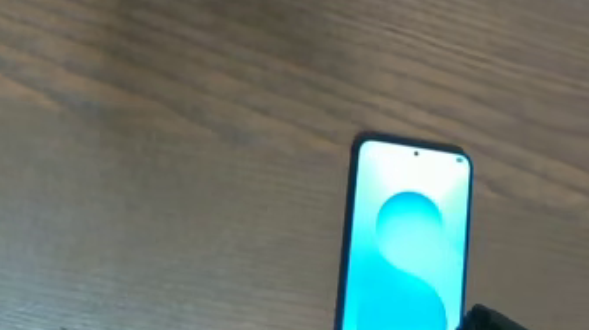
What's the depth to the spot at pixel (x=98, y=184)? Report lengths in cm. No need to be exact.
29
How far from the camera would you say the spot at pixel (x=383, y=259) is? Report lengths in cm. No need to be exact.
33
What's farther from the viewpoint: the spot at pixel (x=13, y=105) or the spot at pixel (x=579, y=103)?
spot at pixel (x=579, y=103)
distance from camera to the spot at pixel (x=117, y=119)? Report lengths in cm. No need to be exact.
30
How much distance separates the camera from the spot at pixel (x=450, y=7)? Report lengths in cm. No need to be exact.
37
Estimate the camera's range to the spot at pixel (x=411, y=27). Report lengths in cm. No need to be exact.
36
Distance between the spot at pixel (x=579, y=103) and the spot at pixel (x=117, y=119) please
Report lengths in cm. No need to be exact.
30
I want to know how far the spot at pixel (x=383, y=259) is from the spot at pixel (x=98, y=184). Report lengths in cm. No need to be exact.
16
